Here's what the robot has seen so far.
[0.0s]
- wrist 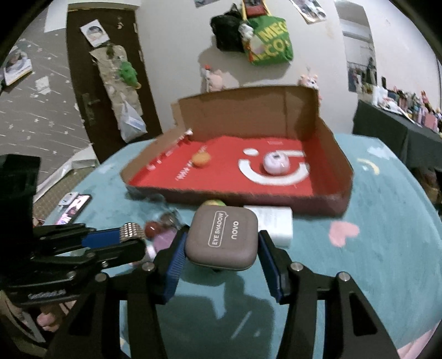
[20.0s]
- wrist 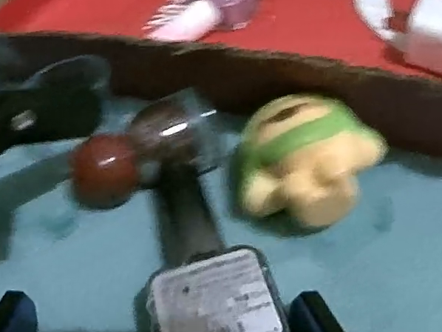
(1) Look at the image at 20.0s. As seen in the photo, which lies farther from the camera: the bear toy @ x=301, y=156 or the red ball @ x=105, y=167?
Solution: red ball
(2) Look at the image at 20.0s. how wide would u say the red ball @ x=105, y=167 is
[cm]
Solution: 2.5
